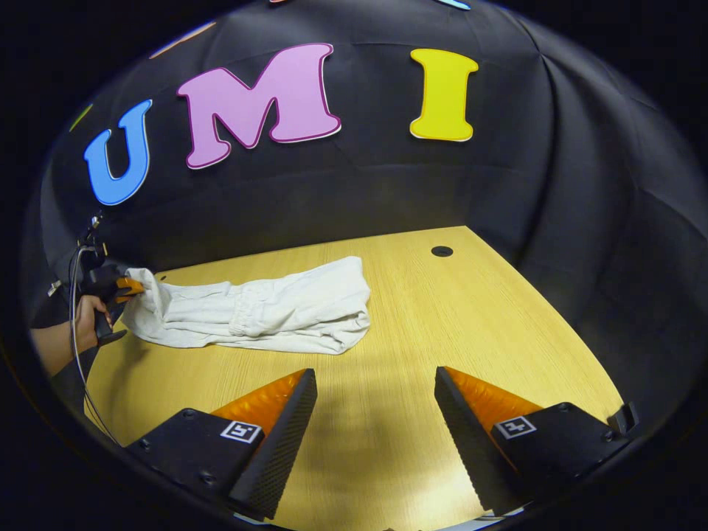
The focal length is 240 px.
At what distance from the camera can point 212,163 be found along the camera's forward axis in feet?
1.454

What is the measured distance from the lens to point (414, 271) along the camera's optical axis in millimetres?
521

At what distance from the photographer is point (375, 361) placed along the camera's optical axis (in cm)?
34.1

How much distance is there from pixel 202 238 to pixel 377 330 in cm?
58.0

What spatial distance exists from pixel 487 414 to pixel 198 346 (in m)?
0.529

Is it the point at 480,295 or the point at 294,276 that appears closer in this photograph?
the point at 480,295

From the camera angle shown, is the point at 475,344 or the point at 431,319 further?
the point at 431,319

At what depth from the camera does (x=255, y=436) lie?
0.061m

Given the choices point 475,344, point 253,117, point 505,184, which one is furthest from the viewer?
point 505,184

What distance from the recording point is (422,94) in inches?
14.93

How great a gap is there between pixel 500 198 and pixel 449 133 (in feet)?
0.924

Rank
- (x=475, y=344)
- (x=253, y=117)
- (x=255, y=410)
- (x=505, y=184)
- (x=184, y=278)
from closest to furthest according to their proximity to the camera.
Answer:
(x=255, y=410)
(x=475, y=344)
(x=253, y=117)
(x=505, y=184)
(x=184, y=278)

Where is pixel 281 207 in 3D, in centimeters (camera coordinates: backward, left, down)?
(-56.9, 18.7, -16.8)

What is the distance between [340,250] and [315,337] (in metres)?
0.308

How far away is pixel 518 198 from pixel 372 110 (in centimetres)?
50.0

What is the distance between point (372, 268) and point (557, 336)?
0.438m

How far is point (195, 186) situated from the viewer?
47.9 centimetres

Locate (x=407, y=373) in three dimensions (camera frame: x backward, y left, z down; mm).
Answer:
(-312, -77, 183)

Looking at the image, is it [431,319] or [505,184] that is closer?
[431,319]

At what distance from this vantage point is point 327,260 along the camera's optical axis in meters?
0.606

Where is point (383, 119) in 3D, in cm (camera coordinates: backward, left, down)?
(-42.6, -5.8, -36.8)

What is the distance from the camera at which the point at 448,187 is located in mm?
568

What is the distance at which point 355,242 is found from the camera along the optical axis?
2.186 feet
